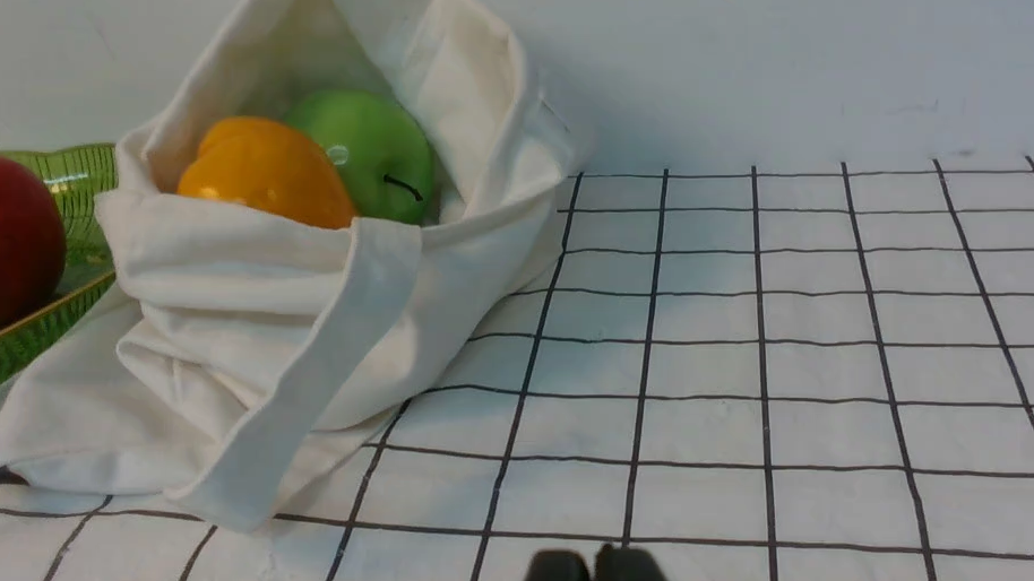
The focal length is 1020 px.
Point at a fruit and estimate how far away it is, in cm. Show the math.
Pixel: (265, 173)
Edge pixels: (197, 150), (342, 184)
Span in the image = √((342 − 197)² + (184 − 150)²) = 149 px
Physical span ≈ 5.6 cm
Distance = focal length × physical span ÷ span in the image = 1020 × 5.6 ÷ 149 = 38.3 cm
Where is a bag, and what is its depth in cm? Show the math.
Pixel: (265, 320)
Edge pixels: (81, 492), (496, 16)
Span in the image = √((496 − 81)² + (492 − 16)²) = 632 px
Physical span ≈ 25.0 cm
Distance = focal length × physical span ÷ span in the image = 1020 × 25.0 ÷ 632 = 40.3 cm
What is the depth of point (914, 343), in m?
0.414
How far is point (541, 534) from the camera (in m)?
0.341
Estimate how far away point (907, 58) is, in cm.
51.2
